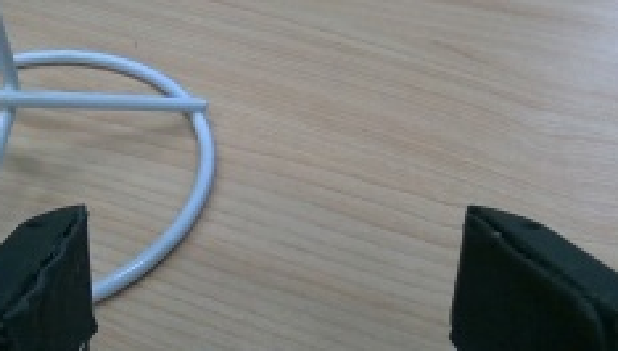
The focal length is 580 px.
[request] What distance separates the surface at (157, 230) from the camera? In millimeters, please.
[reply] 179
[request] How far away does the surface at (474, 77) sit from the point where this was shot? In millimeters, please.
[reply] 253
[request] how far is the surface at (157, 230) from the surface at (43, 98) in real life
In millimeters, please.
[reply] 58
[request] depth of the surface at (437, 51)
In millimeters, please.
[reply] 265
[request] Tell me the distance from the camera to the surface at (616, 265). In millimeters, please.
[reply] 189
